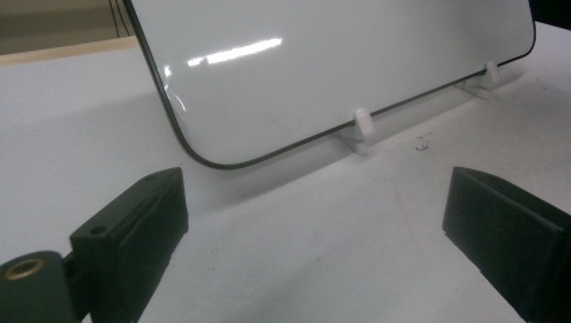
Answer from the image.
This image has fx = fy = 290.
How far does pixel column 146, row 101 lie from the point of view of this shot? In centimeters, please. Leave out the unit.
=> 26.7
Pixel column 385, row 249 is how far from pixel column 408, row 181? In centimeters, please. Leave out the unit.
=> 6.3
Please tell me the depth of pixel column 408, row 181 as seen from the camera. In centimeters, please. Leave out the unit.
=> 21.1
whats closer to the camera pixel column 415, row 276 or pixel column 477, row 90
=> pixel column 415, row 276
Say the depth of pixel column 385, row 249. In centimeters, please. Leave out the unit.
=> 17.1
Which is closer to where the photo was taken from, pixel column 35, row 257 or pixel column 154, row 20?
=> pixel column 35, row 257
